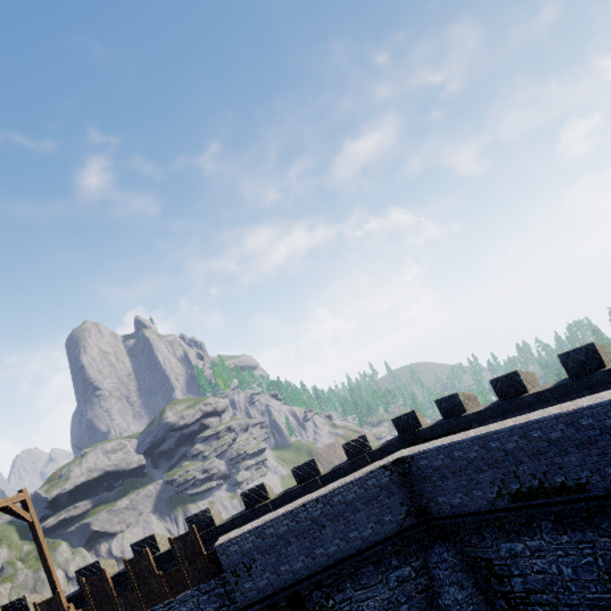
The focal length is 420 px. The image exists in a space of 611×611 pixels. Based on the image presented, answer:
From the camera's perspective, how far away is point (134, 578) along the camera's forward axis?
1680 centimetres

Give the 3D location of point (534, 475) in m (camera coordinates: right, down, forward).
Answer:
(7.37, 5.50, 12.77)

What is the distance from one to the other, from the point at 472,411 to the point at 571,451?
6514 millimetres

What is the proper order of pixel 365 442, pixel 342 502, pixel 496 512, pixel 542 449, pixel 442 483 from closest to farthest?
pixel 542 449
pixel 496 512
pixel 442 483
pixel 342 502
pixel 365 442

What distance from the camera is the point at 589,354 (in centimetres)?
1501

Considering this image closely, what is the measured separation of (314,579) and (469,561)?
240 inches

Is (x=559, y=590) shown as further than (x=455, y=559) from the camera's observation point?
No

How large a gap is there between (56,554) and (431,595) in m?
87.1

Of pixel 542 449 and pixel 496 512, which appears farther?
pixel 496 512

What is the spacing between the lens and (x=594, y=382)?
14.7 meters

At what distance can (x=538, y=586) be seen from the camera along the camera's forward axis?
1358 cm

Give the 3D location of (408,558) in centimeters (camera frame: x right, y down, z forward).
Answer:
(421, 1033, 1611)

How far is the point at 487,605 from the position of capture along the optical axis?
14.6 metres

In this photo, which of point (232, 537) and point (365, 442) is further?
point (365, 442)

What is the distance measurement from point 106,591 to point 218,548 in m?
5.01

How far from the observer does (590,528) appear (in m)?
12.1

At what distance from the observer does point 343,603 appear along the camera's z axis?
16.0 meters

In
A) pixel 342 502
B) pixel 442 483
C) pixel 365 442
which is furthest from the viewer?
pixel 365 442

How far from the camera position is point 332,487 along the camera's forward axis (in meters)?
16.7

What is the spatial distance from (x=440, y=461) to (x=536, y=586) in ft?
17.1

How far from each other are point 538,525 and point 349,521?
270 inches

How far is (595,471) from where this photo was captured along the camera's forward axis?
11.5 metres

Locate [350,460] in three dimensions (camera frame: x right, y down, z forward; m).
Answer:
(2.34, 7.98, 20.75)
